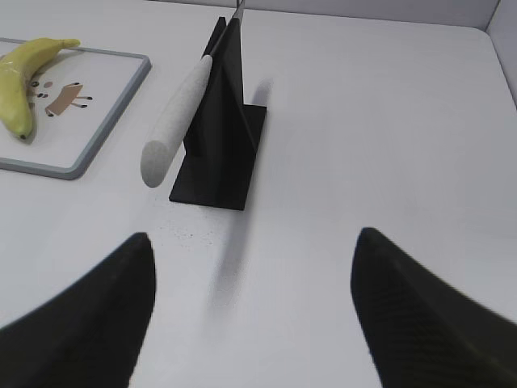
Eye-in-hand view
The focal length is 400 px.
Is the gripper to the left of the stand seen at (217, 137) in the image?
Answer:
no
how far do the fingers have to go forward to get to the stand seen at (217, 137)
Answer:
Something like 26.0 cm.
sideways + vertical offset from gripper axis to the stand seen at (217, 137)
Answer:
It's 3.2 cm to the left and 4.7 cm down.
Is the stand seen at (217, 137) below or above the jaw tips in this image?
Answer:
The stand seen at (217, 137) appears above the jaw tips in the image.
